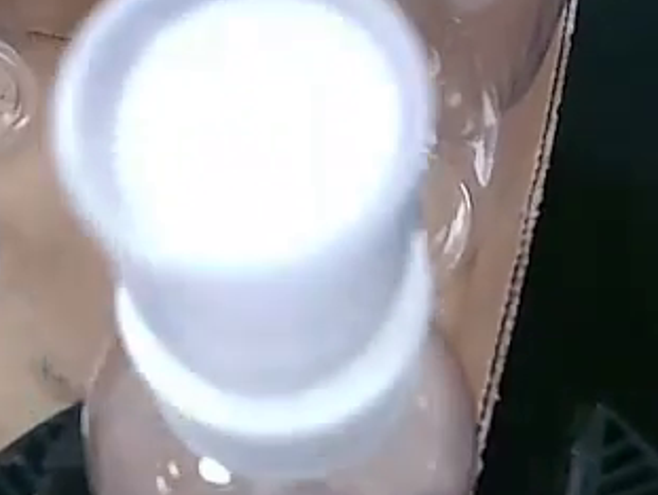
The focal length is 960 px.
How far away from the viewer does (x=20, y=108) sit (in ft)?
0.710

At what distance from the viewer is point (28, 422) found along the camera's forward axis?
0.598 feet

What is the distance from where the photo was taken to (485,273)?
0.180m

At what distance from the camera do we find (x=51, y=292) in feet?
0.641

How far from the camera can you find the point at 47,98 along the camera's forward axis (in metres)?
0.217

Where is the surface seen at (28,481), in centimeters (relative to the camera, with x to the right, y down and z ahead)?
(-3.5, 2.8, 10.9)

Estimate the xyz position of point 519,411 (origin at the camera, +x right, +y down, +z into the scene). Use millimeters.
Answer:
(36, 31, 185)

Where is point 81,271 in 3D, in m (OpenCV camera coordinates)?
(-0.052, 0.005, 0.198)

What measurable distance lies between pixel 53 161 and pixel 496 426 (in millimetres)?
109

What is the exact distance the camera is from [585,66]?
0.727 feet

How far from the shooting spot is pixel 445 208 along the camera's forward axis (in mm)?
203

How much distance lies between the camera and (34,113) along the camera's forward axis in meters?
0.216

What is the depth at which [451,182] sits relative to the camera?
0.205 m
